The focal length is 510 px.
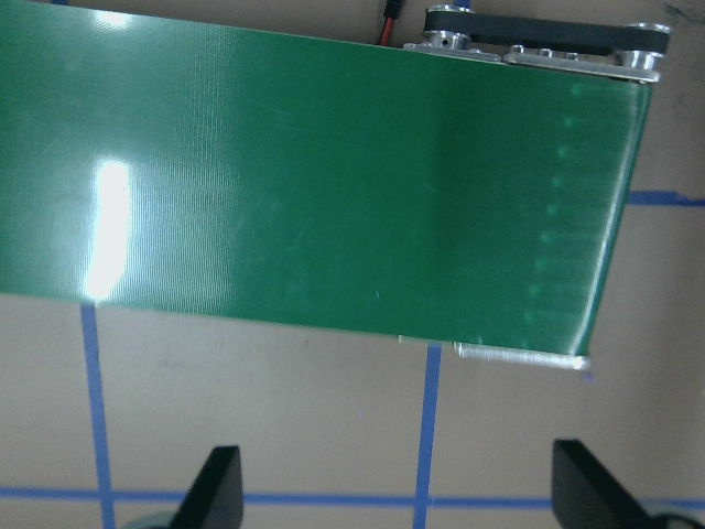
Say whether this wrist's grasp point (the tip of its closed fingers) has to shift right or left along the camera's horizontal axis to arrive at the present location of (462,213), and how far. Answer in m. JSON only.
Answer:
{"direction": "right", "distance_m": 0.045}

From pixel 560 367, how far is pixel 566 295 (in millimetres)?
117

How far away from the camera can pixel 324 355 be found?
374 mm

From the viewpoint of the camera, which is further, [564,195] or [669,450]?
[669,450]

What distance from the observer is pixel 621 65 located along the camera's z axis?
263 mm

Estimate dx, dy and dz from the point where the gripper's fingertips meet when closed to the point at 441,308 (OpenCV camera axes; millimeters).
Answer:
(36, -34, 128)

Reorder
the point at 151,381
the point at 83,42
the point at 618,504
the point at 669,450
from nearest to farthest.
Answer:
the point at 618,504 → the point at 83,42 → the point at 151,381 → the point at 669,450

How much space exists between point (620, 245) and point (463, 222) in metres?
0.152

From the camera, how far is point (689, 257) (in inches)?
14.29

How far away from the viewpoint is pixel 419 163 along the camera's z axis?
0.270 metres

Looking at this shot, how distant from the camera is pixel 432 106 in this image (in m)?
0.263

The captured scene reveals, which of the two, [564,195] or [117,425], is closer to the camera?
[564,195]

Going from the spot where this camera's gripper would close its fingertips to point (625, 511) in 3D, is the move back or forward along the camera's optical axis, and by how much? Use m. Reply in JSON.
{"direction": "back", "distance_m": 0.050}

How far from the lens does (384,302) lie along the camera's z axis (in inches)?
11.28

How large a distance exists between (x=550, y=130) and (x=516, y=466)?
27.0 cm

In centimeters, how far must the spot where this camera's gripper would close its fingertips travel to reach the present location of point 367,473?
26.3

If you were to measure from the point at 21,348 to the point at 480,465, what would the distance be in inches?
13.97

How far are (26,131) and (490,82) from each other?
0.240m

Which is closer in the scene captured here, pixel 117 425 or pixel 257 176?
pixel 257 176

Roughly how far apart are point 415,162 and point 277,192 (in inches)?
2.97

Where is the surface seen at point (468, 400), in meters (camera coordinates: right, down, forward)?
(0.083, 0.106, 0.387)

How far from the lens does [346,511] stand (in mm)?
409

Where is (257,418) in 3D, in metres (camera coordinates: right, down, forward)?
(-0.077, 0.119, 0.384)

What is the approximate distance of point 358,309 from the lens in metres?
0.287

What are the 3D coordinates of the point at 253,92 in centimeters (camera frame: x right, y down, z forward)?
(-5.4, -8.6, 26.0)

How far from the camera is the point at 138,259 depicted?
278 millimetres

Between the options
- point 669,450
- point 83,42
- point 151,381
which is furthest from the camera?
point 669,450
